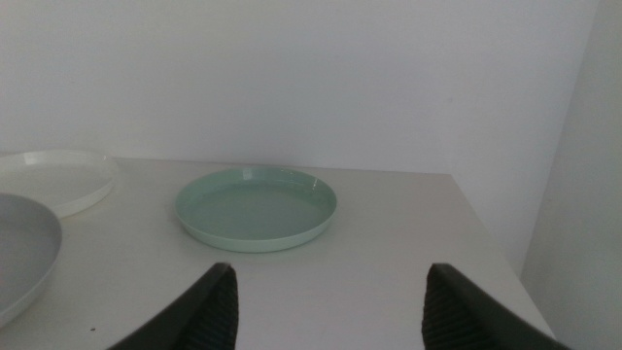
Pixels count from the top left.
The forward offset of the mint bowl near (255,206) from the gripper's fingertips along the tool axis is 39.0 cm.
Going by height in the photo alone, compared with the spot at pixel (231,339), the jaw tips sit higher.
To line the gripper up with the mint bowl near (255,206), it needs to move 7.4 cm to the left.
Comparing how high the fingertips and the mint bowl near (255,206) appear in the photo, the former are lower.
